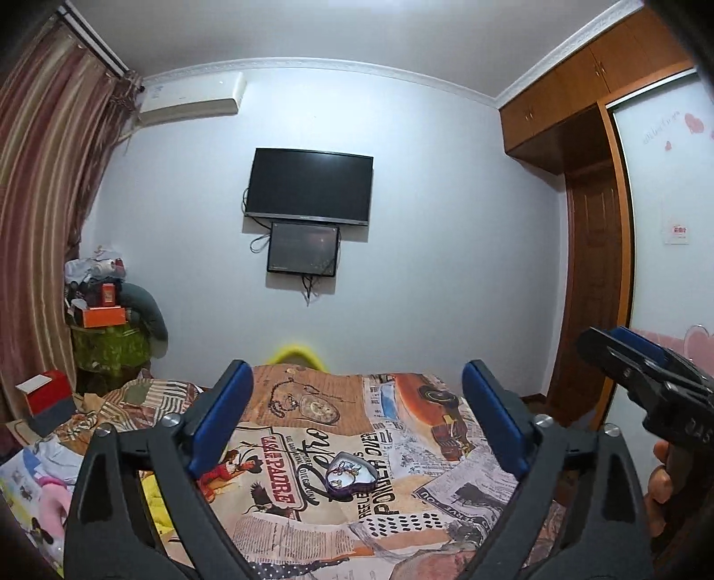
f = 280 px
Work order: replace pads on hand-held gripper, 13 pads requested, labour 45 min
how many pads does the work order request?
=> 13 pads
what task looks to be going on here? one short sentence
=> A gripper is being positioned over a bed, apparently to pick up a small item lying on it.
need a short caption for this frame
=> Bedroom seen from a gripper camera
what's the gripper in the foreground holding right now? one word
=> Nothing
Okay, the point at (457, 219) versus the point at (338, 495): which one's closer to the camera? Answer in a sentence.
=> Measured from the camera, the closer of the point at (457, 219) and the point at (338, 495) is the point at (338, 495).
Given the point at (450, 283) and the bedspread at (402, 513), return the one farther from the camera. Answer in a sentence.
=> Ranking the point at (450, 283) and the bedspread at (402, 513) by depth, the farther comes out as the point at (450, 283).
